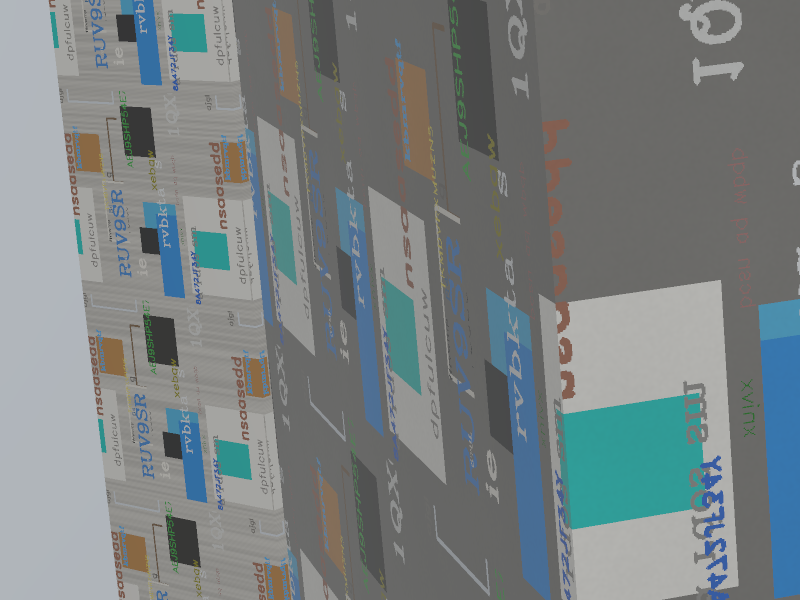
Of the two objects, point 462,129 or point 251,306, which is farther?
point 251,306

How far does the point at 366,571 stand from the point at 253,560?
0.475 feet

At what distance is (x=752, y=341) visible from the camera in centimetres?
32.5

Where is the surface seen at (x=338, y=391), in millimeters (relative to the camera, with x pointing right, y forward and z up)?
(-11, 457, -17)

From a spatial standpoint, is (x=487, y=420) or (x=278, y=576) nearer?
(x=487, y=420)

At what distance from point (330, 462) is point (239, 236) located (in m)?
0.113

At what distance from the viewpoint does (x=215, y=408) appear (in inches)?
23.35

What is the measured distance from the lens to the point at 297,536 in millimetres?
519

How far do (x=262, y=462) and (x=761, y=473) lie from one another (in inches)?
10.63

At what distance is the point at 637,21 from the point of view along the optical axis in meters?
0.312

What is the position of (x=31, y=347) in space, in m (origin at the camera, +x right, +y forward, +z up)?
(-0.154, 1.029, -0.020)

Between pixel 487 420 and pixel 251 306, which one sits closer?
pixel 487 420

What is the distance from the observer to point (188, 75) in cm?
57.3

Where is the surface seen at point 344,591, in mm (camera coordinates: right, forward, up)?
(-11, 478, -56)

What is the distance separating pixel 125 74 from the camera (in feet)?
1.926

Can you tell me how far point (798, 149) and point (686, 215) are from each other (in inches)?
0.68

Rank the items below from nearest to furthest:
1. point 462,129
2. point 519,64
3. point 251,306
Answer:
1. point 519,64
2. point 462,129
3. point 251,306

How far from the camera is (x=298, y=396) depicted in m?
0.496

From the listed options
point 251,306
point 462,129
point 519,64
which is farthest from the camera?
point 251,306

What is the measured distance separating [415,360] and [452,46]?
6.6cm

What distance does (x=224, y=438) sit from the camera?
593mm

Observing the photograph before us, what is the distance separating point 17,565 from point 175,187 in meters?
0.490

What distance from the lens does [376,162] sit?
15.83 inches
